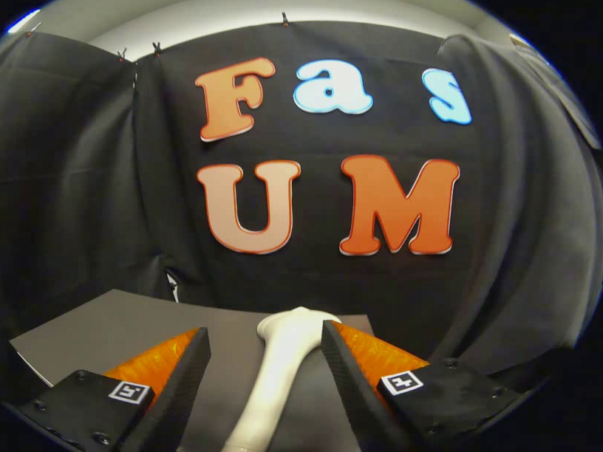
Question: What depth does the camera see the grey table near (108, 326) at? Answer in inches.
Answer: About 10.5 inches.

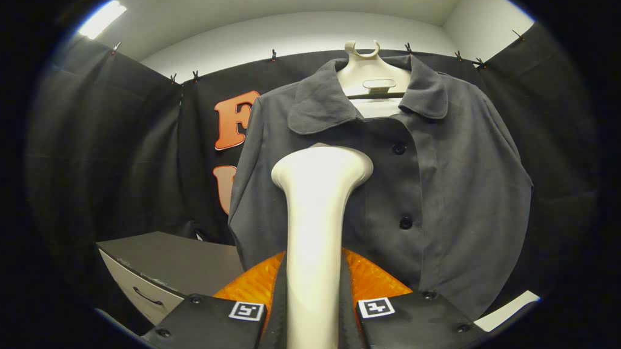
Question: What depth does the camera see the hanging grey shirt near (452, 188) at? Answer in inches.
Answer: About 8.2 inches.

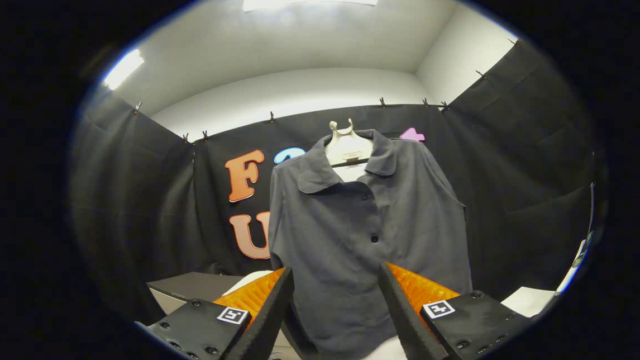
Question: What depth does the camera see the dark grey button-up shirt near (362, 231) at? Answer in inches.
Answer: About 14.1 inches.

